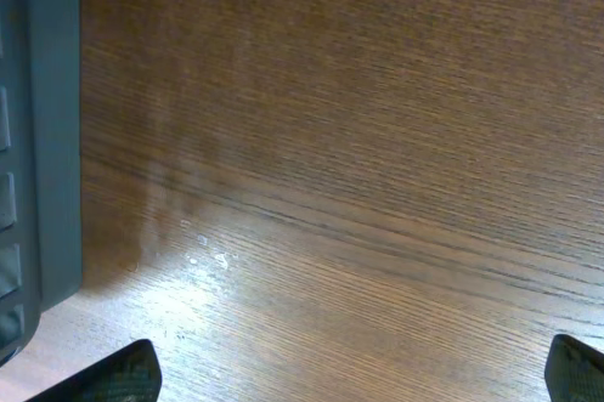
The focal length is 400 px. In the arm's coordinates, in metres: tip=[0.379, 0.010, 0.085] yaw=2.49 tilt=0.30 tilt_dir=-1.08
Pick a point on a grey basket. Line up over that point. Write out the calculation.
Grey basket: pixel (27, 158)
Spot straight below the gripper: (408, 230)
Offset right in the picture ≈ -0.166 m
Offset up in the picture ≈ 0.031 m
Picture right, in the arm's axes = (cos(yaw), sin(yaw)) = (cos(2.49), sin(2.49)) = (-0.795, 0.606)
Picture up, in the arm's axes = (-sin(yaw), cos(yaw)) = (-0.606, -0.795)
Move = offset right · picture right + offset up · picture up = -0.166 · (-0.795, 0.606) + 0.031 · (-0.606, -0.795) = (0.113, -0.125) m
New position = tip + move = (0.379, 0.010) + (0.113, -0.125) = (0.492, -0.115) m
Length of the move = √(0.113² + (-0.125)²) = 0.169 m
Lined up already (within 0.02 m)? 0.169 ≥ 0.02, so no
